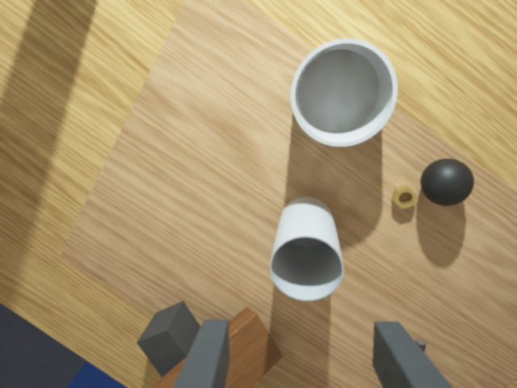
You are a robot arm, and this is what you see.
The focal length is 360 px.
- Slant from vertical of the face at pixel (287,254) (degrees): 1
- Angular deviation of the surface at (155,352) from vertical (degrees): 90
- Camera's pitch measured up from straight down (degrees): 20
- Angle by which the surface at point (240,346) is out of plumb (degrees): 51
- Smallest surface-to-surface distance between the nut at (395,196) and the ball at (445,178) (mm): 7
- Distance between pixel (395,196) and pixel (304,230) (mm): 115
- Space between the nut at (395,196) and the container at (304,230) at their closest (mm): 59
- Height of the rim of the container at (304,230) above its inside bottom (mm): 91
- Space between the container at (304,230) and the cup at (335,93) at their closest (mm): 63
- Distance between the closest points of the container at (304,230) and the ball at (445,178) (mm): 84
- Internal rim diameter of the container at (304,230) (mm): 55
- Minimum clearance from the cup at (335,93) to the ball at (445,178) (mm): 65
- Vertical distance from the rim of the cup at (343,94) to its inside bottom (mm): 50
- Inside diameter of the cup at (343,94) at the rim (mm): 73
